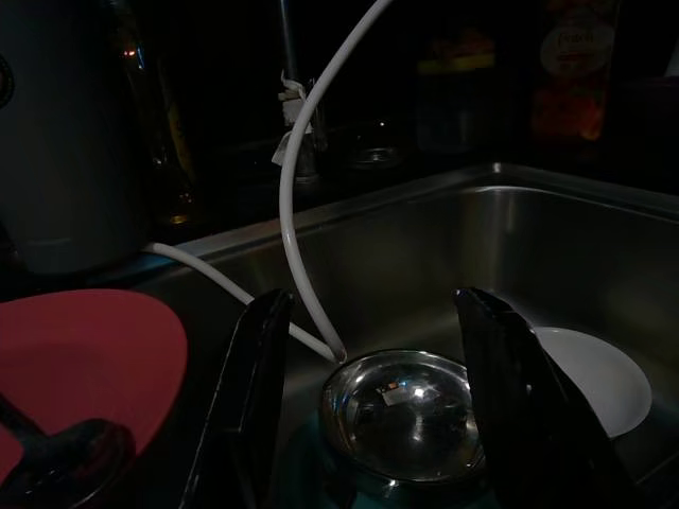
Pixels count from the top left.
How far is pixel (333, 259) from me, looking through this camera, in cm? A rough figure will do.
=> Estimated at 47 centimetres.
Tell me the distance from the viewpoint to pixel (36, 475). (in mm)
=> 160 millimetres from the camera.
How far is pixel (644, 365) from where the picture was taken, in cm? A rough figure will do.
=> Its depth is about 43 centimetres.
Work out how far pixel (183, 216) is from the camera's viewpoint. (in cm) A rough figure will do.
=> 43 centimetres from the camera.
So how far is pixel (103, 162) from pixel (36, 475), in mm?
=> Close to 247 millimetres.
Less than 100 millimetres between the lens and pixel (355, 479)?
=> no
